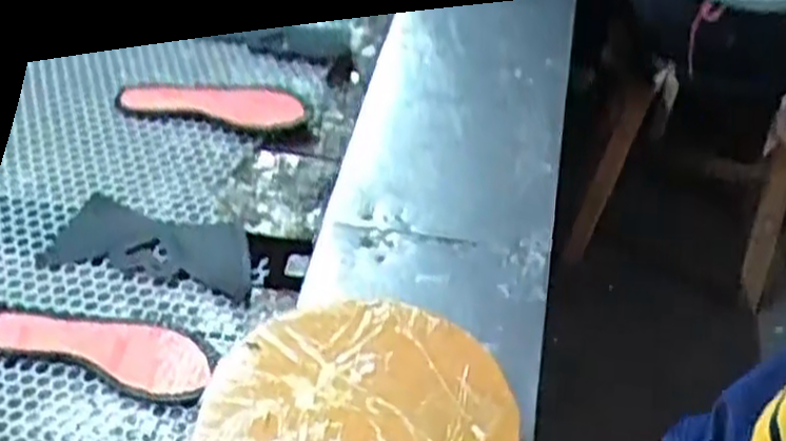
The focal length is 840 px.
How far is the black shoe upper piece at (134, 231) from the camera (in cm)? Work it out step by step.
Endpoints: (41, 255), (250, 294)
Actual size ≈ 22.3 cm
Size in the image = √((250 − 41)² + (294 − 255)²) = 213 px
Distance = focal length × actual size / size in the image = 840 × 22.3 / 213 = 87.9 cm
